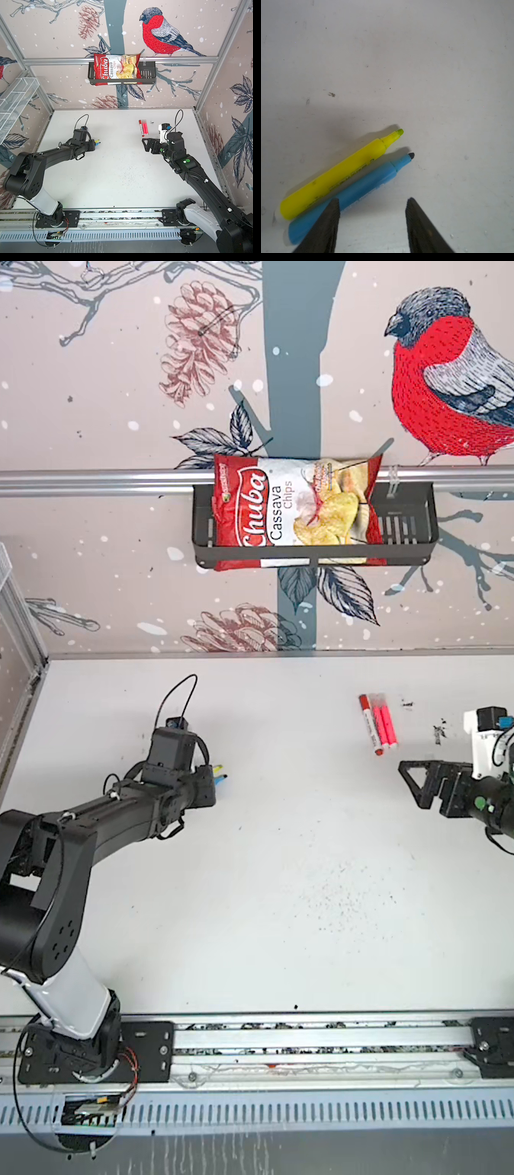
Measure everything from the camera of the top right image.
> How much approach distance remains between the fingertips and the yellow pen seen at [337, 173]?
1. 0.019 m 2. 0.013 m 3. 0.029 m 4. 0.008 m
3
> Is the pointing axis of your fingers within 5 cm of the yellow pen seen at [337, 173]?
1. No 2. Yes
2
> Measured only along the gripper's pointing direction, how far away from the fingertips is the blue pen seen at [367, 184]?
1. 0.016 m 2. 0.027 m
2
